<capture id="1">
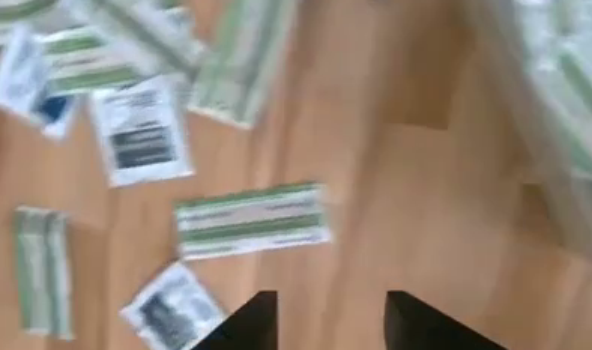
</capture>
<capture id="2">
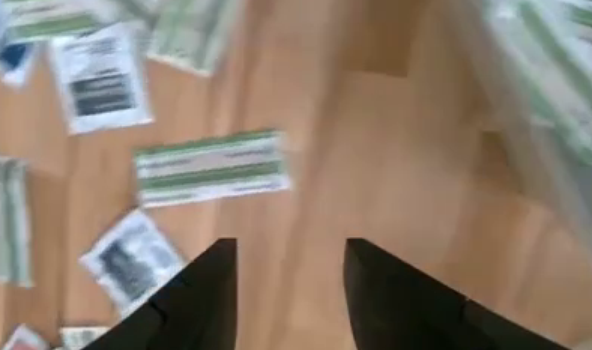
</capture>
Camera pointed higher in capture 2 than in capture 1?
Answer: No
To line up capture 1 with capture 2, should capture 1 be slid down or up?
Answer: Up
